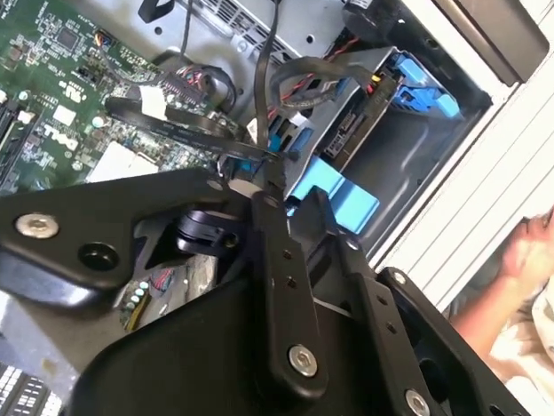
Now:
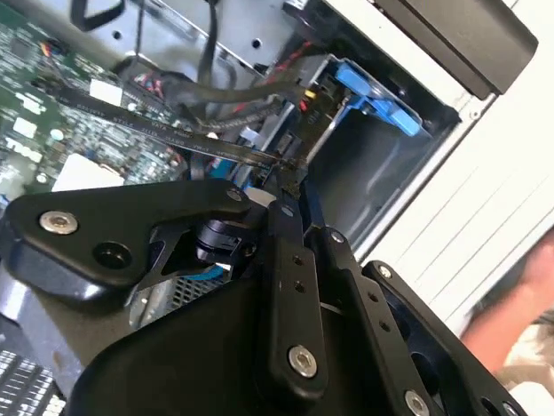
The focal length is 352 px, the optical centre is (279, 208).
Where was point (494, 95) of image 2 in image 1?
[518, 83]
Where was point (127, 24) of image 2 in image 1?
[170, 20]
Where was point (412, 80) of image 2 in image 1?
[459, 69]
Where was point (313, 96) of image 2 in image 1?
[379, 80]
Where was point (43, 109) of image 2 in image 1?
[84, 98]
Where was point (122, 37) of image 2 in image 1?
[163, 33]
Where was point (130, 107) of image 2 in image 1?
[169, 98]
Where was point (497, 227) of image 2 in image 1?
[481, 215]
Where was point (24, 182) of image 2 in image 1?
[58, 169]
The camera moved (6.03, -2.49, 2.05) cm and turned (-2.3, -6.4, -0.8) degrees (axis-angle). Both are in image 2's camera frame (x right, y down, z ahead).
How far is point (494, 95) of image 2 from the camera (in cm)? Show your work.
Match in image 1: (518, 83)
Lens distortion: small
Corrected for the turn = (518, 83) rotated by (2.3, 6.4, 0.8) degrees = (587, 59)
Parallax in x = 587 - 494 = 93 px
Pixels from centre = 587 - 279 = 308 px
Depth = (focal length * move right - pixels from centre * move ahead) / parallax = (352 * 6.03 - 308 * 2.05) / 93 = (2122.56 - 631.4) / 93 = 1491.16 / 93 = 16.0 cm
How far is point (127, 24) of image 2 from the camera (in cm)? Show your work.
Match in image 1: (170, 20)
Lens distortion: small
Corrected for the turn = (170, 20) rotated by (2.3, 6.4, 0.8) degrees = (213, 6)
Parallax in x = 213 - 127 = 86 px
Pixels from centre = 213 - 279 = -66 px
Depth = (focal length * move right - pixels from centre * move ahead) / parallax = (352 * 6.03 - (-66) * 2.05) / 86 = (2122.56 - (-135.3)) / 86 = 2257.86 / 86 = 26.3 cm
